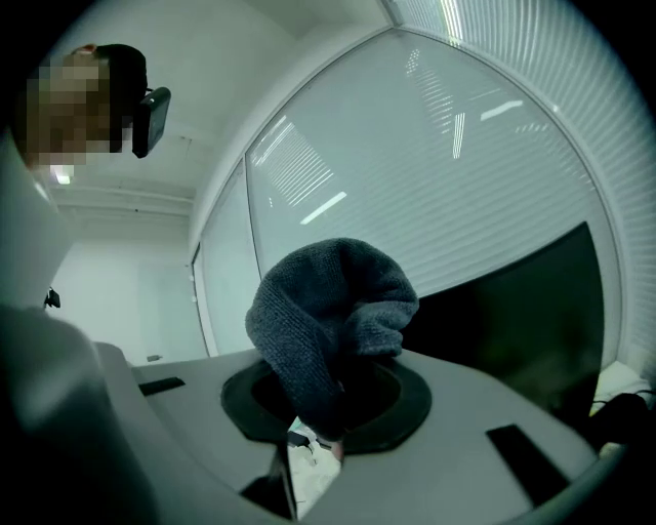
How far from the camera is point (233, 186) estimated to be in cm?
101.9

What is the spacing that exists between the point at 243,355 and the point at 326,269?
0.069m

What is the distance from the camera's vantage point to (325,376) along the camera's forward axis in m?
0.068

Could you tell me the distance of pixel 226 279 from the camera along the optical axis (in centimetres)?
103.1

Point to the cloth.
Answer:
(329,307)

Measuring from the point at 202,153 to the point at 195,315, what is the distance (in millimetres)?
2409

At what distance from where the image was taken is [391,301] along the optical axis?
0.296 ft

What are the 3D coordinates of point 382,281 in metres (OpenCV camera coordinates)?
(0.034, 0.013, 0.094)

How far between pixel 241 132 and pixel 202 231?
1174 mm

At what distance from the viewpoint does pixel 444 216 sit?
31.9 centimetres

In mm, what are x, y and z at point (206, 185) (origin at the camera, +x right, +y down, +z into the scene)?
(-1537, -942, 1522)

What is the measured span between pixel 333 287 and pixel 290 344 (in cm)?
3.9

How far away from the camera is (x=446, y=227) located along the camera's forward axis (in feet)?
1.041

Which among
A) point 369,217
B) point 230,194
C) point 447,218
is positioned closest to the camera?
point 447,218

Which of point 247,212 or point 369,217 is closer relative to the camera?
point 369,217

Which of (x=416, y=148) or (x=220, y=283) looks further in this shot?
(x=220, y=283)

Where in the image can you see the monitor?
[513, 329]

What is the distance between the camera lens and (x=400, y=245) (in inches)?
15.15

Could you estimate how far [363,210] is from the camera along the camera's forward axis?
0.443 metres
